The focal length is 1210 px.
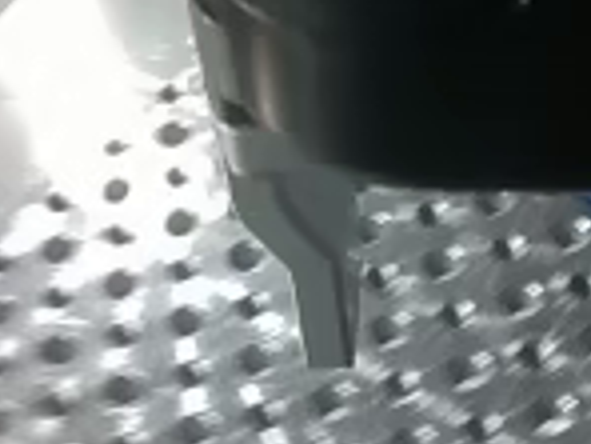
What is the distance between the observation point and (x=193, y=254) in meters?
0.279

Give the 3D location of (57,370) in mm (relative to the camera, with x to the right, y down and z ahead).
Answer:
(-50, 32, 268)

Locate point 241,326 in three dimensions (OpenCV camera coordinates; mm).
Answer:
(-11, 22, 263)

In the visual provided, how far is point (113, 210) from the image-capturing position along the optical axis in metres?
0.293

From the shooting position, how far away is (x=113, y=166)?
0.990ft

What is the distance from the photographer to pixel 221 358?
0.259m

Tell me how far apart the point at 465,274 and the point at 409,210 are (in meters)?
0.023

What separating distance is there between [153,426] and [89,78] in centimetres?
10.7

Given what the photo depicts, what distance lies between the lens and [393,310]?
0.256 m

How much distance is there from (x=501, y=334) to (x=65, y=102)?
0.441 feet

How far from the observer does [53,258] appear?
0.288 meters

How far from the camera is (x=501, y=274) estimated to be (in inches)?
10.00

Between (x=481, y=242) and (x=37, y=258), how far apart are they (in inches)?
4.02

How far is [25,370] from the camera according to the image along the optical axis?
27.0cm

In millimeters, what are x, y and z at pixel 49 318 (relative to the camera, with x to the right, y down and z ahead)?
(-53, 21, 278)

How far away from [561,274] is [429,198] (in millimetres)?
37

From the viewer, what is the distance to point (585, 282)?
247 millimetres

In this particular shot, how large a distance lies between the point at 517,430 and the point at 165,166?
0.369ft
